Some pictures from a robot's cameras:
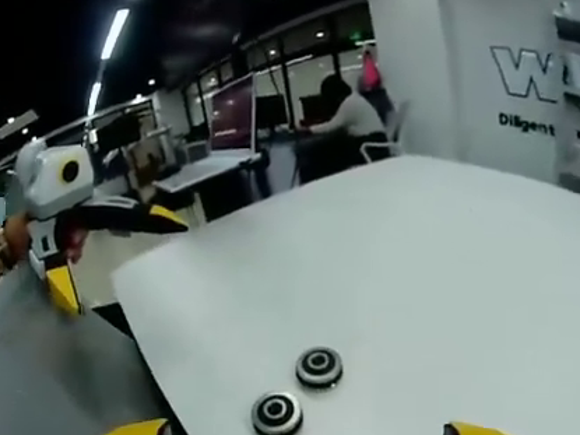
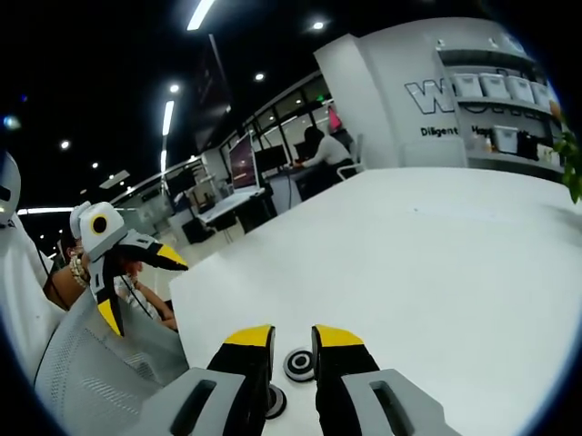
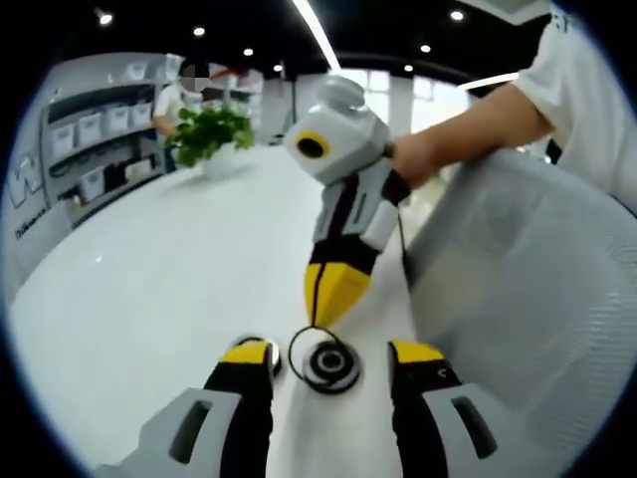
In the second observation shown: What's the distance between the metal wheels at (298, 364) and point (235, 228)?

The distance separating the metal wheels at (298, 364) and point (235, 228) is roughly 359.6 centimetres.

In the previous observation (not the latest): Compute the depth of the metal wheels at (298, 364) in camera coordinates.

The metal wheels at (298, 364) lie at roughly 16.9 centimetres from the camera.

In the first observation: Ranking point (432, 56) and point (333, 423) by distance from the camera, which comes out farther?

Of the two, point (432, 56) and point (333, 423), the farther is point (432, 56).

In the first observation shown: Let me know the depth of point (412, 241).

From the lens, point (412, 241) is about 46.8 centimetres away.

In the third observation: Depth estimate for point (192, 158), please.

The picture puts point (192, 158) at a depth of 62.5 centimetres.

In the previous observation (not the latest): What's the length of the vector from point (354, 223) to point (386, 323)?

Straight-line distance, point (354, 223) to point (386, 323): 31.5 centimetres.

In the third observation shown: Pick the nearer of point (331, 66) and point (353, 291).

Of point (331, 66) and point (353, 291), the lower depth value goes to point (353, 291).

